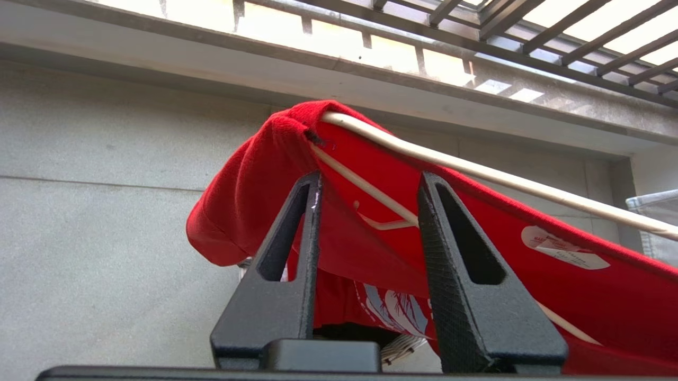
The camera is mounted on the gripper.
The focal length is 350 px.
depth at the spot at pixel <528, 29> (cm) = 81.0
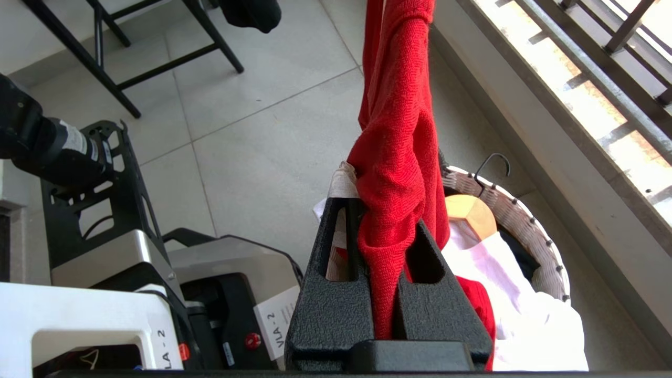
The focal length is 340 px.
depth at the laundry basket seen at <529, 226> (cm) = 51.6
